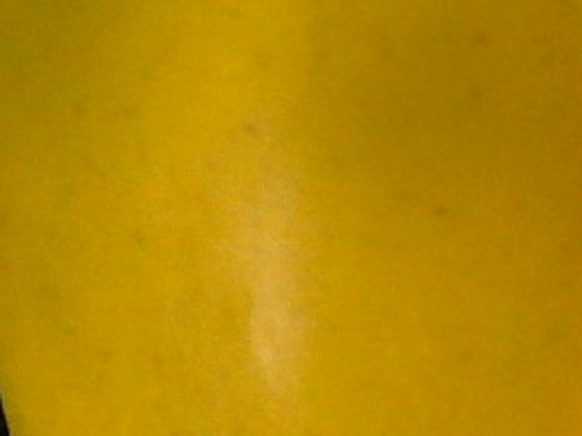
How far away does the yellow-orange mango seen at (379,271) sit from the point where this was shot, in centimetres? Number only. 5
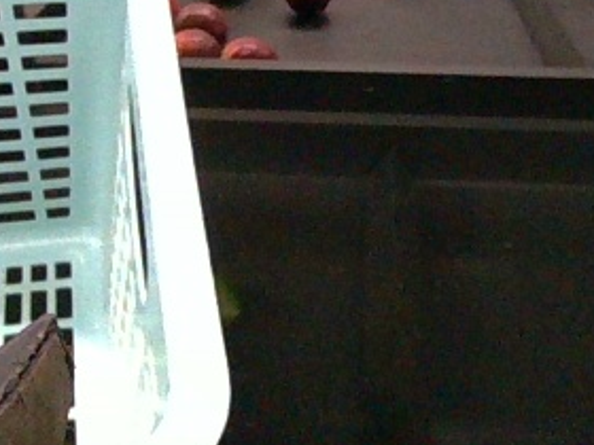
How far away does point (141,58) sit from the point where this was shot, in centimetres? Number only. 34
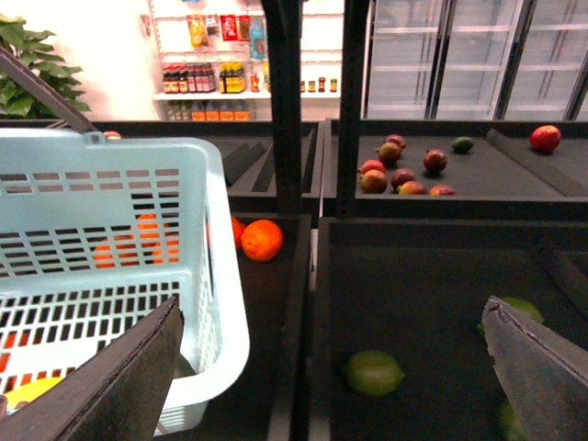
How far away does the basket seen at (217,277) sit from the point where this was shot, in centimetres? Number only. 27
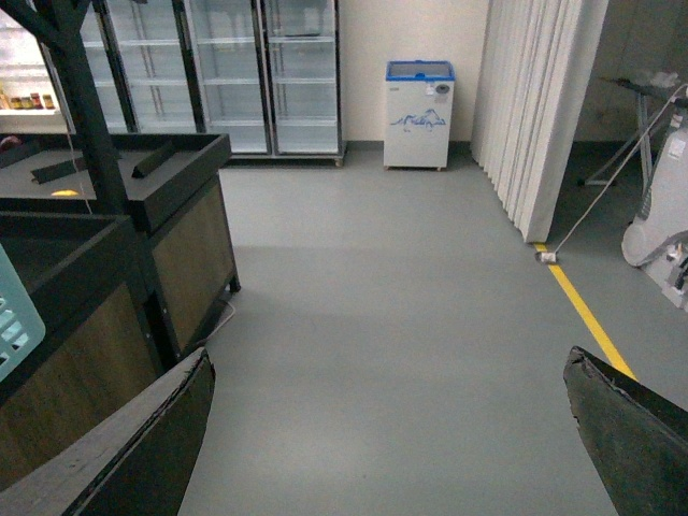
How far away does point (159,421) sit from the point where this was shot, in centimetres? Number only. 8
